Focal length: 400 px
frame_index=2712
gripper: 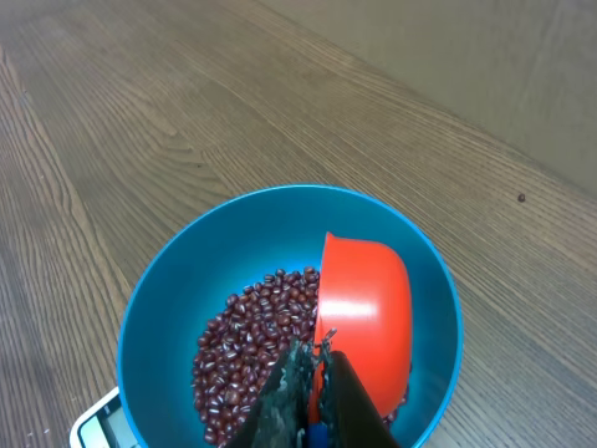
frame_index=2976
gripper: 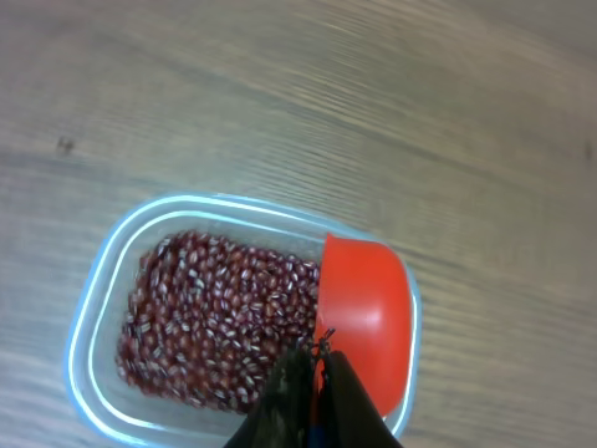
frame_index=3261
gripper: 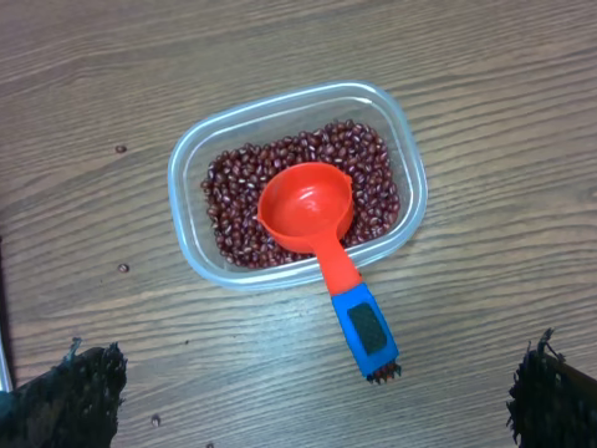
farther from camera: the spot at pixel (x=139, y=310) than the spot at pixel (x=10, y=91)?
Nope.
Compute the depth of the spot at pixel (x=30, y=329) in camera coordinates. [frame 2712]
33.2 centimeters, roughly.
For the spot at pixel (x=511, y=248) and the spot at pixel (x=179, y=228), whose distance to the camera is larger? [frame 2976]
The spot at pixel (x=511, y=248) is the farther one.
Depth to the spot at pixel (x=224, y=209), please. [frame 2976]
That's 20.2 centimeters.
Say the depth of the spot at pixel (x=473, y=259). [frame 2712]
The spot at pixel (x=473, y=259) sits about 32.4 centimeters away.
